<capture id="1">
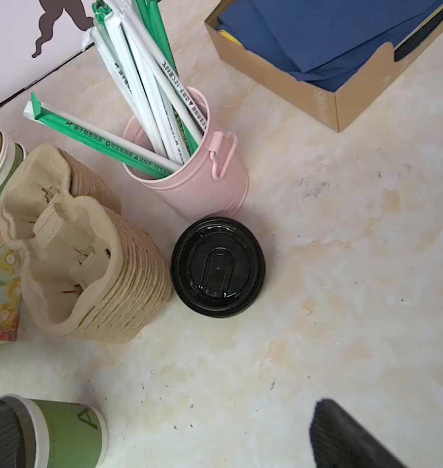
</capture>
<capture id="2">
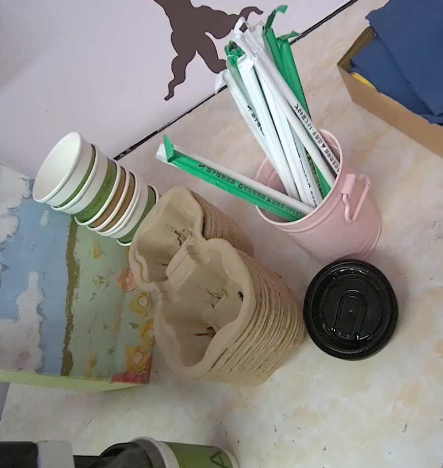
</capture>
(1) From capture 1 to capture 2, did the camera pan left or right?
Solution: left
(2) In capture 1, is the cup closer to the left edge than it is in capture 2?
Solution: yes
